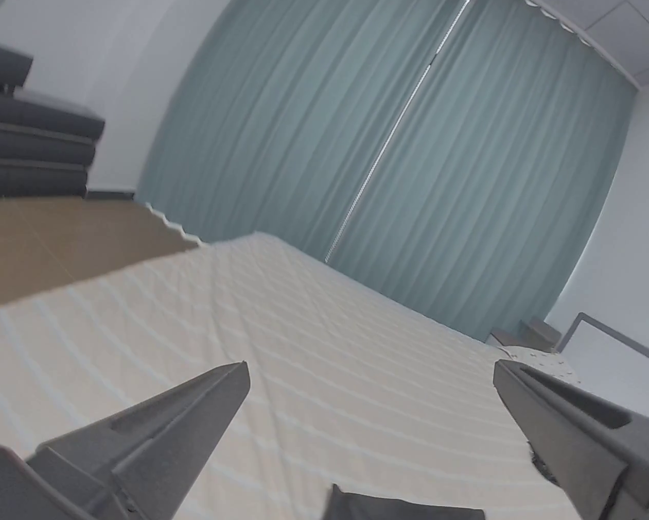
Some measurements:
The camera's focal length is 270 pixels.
<question>Estimate depth: the point at (178, 114). Give it in centimetres. No need to be exact.</question>
<answer>175 cm.</answer>
<question>Checking: how far is the point at (369, 422) from the point at (178, 114)? Give it in centimetres. No need to be exact.</question>
<answer>224 cm.</answer>
<question>From the camera, how far is the point at (400, 475)? Give it in centimetres. No need to be exact.</question>
<answer>41 cm.</answer>
<question>Please compare the point at (241, 128) and the point at (390, 455) and say which is nearer to the camera.</question>
<answer>The point at (390, 455).</answer>
<question>Please report the distance between the lens and the point at (508, 141). Give it in centimetres. No need to be exact.</question>
<answer>141 cm.</answer>
<question>Tell me the distance from the viewpoint to the point at (606, 173). Give it in centimetres. No need to be exact.</question>
<answer>127 cm.</answer>
<question>The point at (390, 455) to the point at (508, 141), how far? Give it in centimetres. No need to be exact.</question>
<answer>187 cm.</answer>
<question>How far into the scene is the point at (369, 422), counting from the camera? Give it in centimetres. No need to be exact.</question>
<answer>53 cm.</answer>
